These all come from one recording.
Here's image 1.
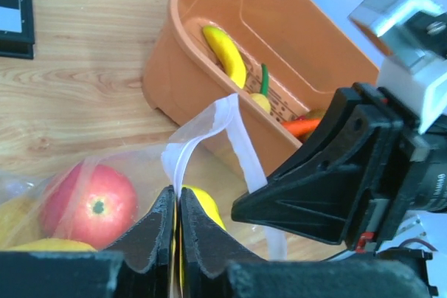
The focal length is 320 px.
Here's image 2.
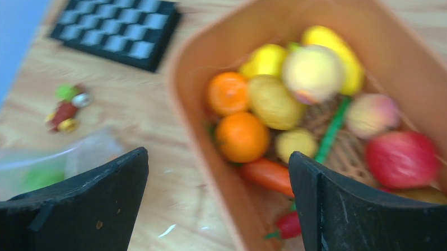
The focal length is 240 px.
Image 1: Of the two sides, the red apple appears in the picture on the left.
